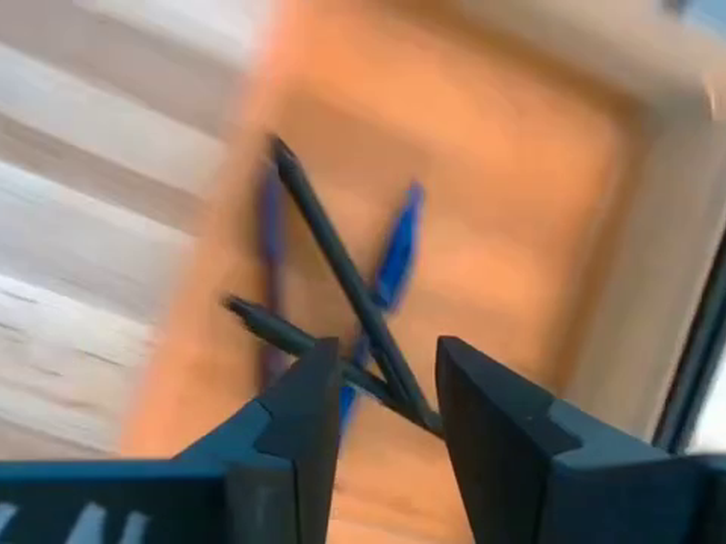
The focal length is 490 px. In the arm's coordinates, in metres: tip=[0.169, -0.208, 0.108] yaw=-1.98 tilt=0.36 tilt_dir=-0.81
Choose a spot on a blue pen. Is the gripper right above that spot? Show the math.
Blue pen: pixel (390, 278)
Going straight down, the gripper lands at: (333, 306)
Gap right in the image ≈ 0.026 m
Gap up in the image ≈ 0.013 m
Image right, in the arm's axes = (cos(yaw), sin(yaw)) = (cos(-1.98), sin(-1.98)) = (-0.398, -0.917)
Image up, in the arm's axes = (-sin(yaw), cos(yaw)) = (0.917, -0.398)
Move = gap right · image right + gap up · image up = 0.026 · (-0.398, -0.917) + 0.013 · (0.917, -0.398) = (0.002, -0.029) m
New position = tip + move = (0.169, -0.208) + (0.002, -0.029) = (0.171, -0.237) m
Distance to move = √(0.002² + (-0.029)²) = 0.029 m
Lined up (within 0.02 m)? 0.029 ≥ 0.02, so no
